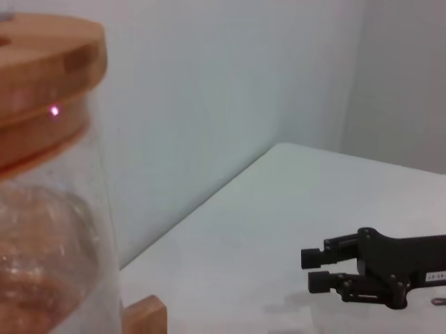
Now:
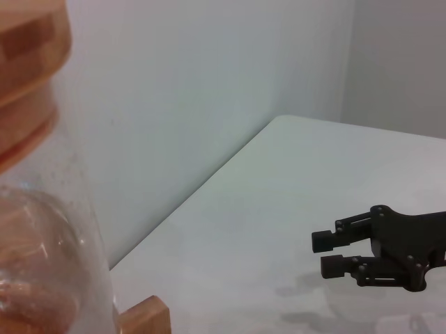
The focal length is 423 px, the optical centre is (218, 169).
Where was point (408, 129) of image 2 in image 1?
[405, 163]
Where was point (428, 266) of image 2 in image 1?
[410, 285]
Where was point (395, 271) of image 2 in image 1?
[378, 289]
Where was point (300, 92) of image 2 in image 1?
[301, 121]
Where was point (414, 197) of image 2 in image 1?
[405, 226]
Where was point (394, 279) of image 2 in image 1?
[377, 296]
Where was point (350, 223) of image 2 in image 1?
[338, 243]
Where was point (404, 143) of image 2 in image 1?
[398, 175]
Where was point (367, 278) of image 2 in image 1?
[351, 295]
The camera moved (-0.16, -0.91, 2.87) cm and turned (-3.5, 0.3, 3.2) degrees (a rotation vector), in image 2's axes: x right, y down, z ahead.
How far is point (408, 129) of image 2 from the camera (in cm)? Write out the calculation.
In image 1: (405, 163)
Lens distortion: small
Corrected for the turn = (405, 163) rotated by (3.5, -0.3, -3.2) degrees = (402, 127)
Parallax in x = 402 - 408 = -6 px, too small to triangulate
Estimated depth ≈ 105.4 cm
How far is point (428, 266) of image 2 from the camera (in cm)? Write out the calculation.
In image 1: (410, 285)
Lens distortion: small
Corrected for the turn = (410, 285) rotated by (3.5, -0.3, -3.2) degrees = (410, 247)
Parallax in y = 247 - 266 = -19 px
Pixels from centre = 247 - 169 = 78 px
Depth = (focal length × move down - pixels from centre × move ahead) / parallax = (423 × (-0.91) - 78 × 2.87) / (-19) = (-384.93 - 223.86) / (-19) = -608.79 / (-19) = 32.0 cm
